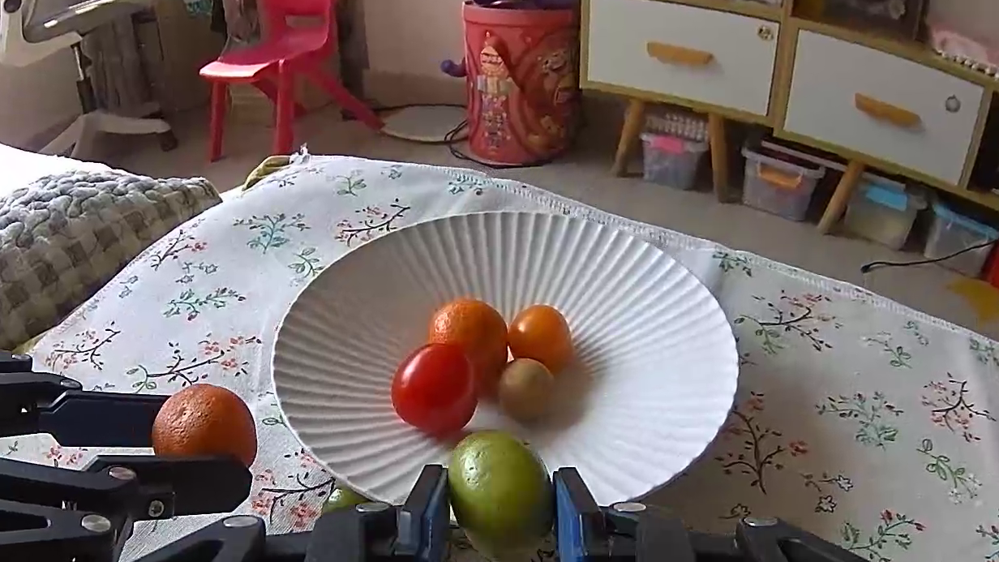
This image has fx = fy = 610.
In reality, the tomato near (434, 392) is 3.4 cm wide.
The straight-line distance between the light green fruit near (502, 498) and the grey knitted cushion near (10, 271) is 41.9 cm.
In the comparison between the white ribbed plate and the light green fruit near (502, 498), the closer to the camera is the light green fruit.
